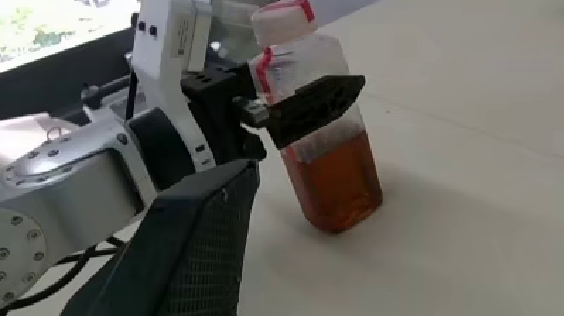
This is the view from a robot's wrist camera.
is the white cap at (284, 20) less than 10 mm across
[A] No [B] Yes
[A] No
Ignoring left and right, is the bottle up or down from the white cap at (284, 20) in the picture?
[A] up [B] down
[B] down
